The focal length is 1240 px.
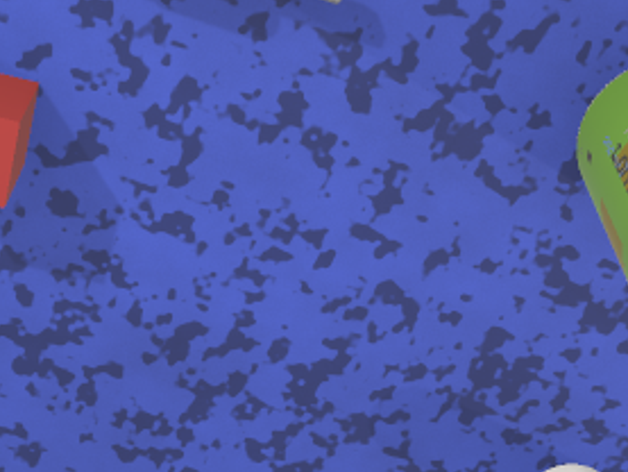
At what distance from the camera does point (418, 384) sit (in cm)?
51.5

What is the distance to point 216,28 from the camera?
0.44 m

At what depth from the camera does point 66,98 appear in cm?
45.1

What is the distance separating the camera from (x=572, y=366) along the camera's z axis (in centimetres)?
51.1

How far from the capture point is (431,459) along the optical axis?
1.755 feet

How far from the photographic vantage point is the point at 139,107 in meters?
0.45
